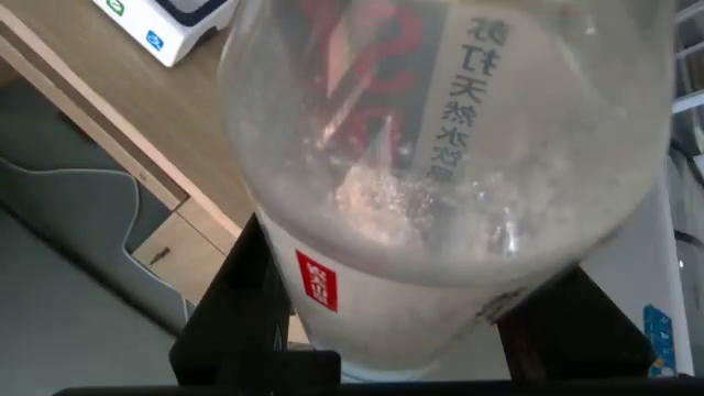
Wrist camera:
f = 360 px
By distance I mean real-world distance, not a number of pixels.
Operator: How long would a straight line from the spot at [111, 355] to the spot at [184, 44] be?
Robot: 848 millimetres
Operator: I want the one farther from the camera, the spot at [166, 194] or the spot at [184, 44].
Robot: The spot at [166, 194]
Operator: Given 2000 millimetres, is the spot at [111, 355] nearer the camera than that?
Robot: Yes
